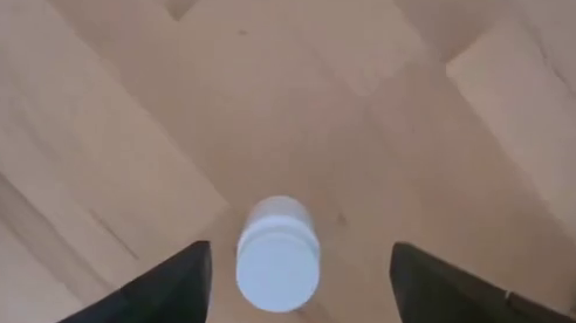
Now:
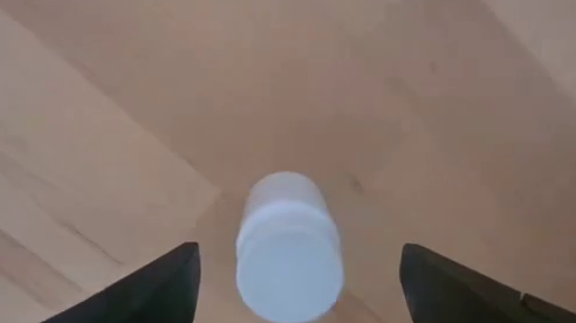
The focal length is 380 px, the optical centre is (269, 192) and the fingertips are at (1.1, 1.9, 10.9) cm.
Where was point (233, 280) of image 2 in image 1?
[233, 272]
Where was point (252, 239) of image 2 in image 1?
[252, 241]
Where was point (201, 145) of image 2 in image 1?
[219, 165]
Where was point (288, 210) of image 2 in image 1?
[284, 222]
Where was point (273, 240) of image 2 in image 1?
[270, 242]
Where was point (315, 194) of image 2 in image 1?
[306, 217]
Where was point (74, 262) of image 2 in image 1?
[97, 252]
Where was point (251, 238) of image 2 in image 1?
[251, 240]
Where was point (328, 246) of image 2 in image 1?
[311, 254]
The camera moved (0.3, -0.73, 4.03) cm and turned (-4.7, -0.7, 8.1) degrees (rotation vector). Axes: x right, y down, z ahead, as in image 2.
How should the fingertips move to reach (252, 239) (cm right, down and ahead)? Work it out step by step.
Match in image 1: (252, 241)
Lens distortion: small
Without the rotation = (252, 241) rotated by (4.7, 0.7, -8.1) degrees = (262, 211)
Parallax in y = 211 - 239 = -28 px
Pixels from centre = 211 - 192 = 19 px
Depth = (focal length * move down - pixels from centre * move ahead) / parallax = (380 * (-0.73) - 19 * 4.03) / (-28) = (-277.4 - 76.57) / (-28) = -353.97 / (-28) = 12.6 cm
Right of the camera = (x - centre x) * depth / focal length = (252 - 269) * 12.6 / 380 = -0.6 cm
Down from the camera = (y - centre y) * depth / focal length = (239 - 192) * 12.6 / 380 = 1.6 cm
From the fingertips = (right, down, depth) - fingertips = (-0.6, 1.6, 12.6) - (1.1, 1.9, 10.9) = (-1.7, -0.3, 1.7) cm
Is that point where the fingertips would close? no
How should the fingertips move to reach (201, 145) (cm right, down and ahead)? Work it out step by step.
Match in image 1: (219, 165)
Lens distortion: small
Without the rotation = (219, 165) rotated by (4.7, 0.7, -8.1) degrees = (218, 141)
Parallax in x = 218 - 201 = 17 px
Pixels from centre = 218 - 269 = -51 px
Depth = (focal length * move right - pixels from centre * move ahead) / parallax = (380 * 0.3 - (-51) * 4.03) / 17 = (114 - (-205.53)) / 17 = 319.53 / 17 = 18.8 cm
Right of the camera = (x - centre x) * depth / focal length = (201 - 269) * 18.8 / 380 = -3.4 cm
Down from the camera = (y - centre y) * depth / focal length = (145 - 192) * 18.8 / 380 = -2.3 cm
From the fingertips = (right, down, depth) - fingertips = (-3.4, -2.3, 18.8) - (1.1, 1.9, 10.9) = (-4.5, -4.2, 7.9) cm
Is that point where the fingertips would close? no
